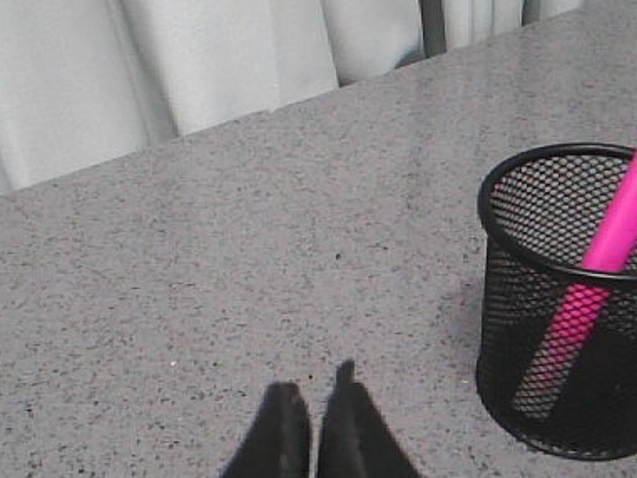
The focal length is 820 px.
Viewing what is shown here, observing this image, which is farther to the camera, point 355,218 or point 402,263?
point 355,218

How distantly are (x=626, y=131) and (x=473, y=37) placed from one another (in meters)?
0.18

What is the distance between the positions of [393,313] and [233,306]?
0.08 meters

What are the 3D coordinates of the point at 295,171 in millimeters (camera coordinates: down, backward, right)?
(-43, -521, -15)

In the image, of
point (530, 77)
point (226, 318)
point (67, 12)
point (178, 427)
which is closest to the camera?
point (178, 427)

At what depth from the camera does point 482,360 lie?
356 mm

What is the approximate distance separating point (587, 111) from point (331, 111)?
0.17m

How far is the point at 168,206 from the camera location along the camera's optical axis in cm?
49.5

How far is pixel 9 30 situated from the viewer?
457 millimetres

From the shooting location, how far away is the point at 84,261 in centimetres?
45.5

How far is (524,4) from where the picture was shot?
27.62 inches

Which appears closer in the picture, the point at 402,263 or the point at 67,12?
the point at 402,263

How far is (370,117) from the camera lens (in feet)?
1.88

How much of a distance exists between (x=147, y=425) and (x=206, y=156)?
22.6 centimetres

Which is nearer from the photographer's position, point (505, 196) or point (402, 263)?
point (505, 196)

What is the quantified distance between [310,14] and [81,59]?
0.16 meters

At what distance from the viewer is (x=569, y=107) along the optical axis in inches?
22.31

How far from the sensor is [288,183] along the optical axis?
50.9 centimetres

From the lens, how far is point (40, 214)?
49.4cm

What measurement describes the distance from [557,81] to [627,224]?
0.31 m

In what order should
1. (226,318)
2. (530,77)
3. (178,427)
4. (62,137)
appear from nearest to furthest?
(178,427), (226,318), (62,137), (530,77)

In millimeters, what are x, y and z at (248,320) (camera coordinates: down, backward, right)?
(40, -410, -35)

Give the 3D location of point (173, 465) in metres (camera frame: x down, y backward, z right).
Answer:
(0.092, -0.342, -0.060)
